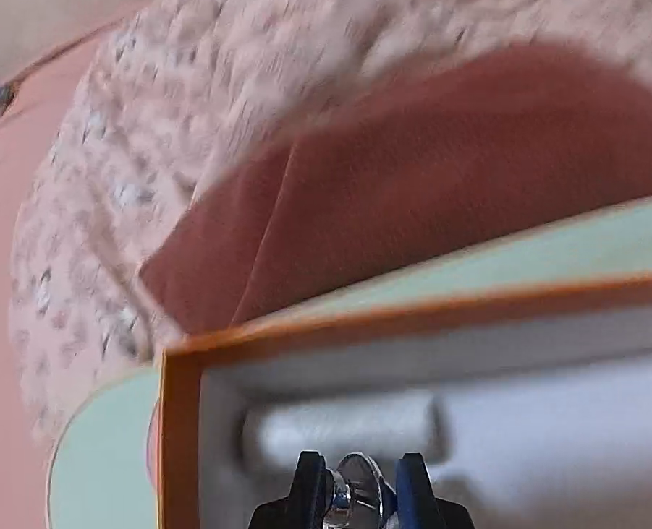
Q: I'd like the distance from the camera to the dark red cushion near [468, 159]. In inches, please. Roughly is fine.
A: 7 inches
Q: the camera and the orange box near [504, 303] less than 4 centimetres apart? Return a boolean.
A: false
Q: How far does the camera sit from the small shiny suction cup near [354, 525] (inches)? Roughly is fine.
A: 4 inches
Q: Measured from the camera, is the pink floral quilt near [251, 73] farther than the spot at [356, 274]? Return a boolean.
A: true
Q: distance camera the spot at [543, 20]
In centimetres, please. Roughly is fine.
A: 52 centimetres
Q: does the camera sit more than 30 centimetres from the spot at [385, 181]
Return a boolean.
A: false
